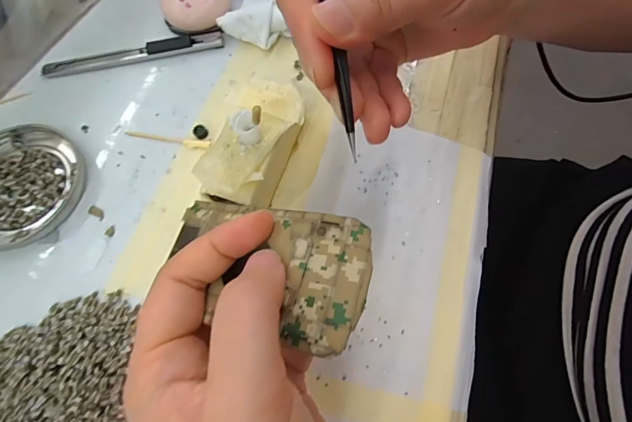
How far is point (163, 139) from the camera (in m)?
0.256
